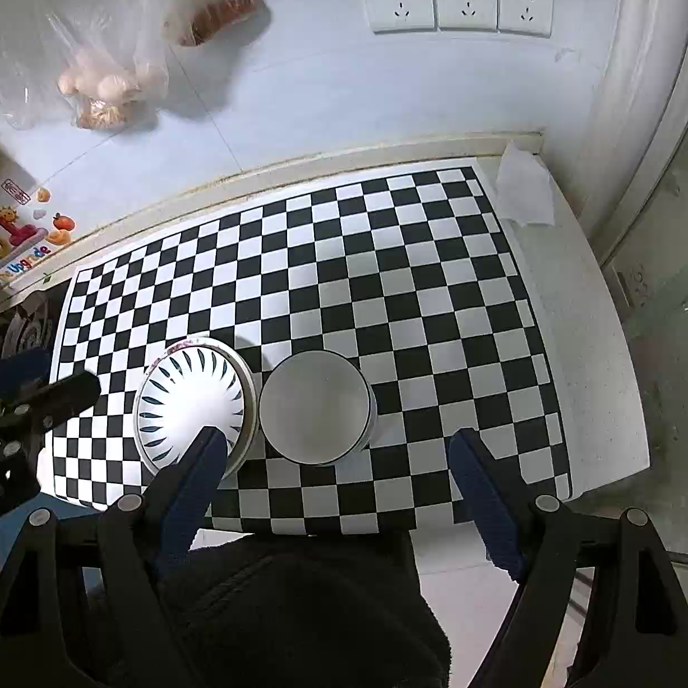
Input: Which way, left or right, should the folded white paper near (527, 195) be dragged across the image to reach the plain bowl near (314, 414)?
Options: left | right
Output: left
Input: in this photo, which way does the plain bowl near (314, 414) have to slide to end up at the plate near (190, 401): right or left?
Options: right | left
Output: left
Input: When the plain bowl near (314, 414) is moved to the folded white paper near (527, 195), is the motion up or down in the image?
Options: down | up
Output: up
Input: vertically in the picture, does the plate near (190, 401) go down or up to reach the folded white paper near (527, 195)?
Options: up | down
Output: up
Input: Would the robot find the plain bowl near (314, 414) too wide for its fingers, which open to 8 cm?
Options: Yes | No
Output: Yes
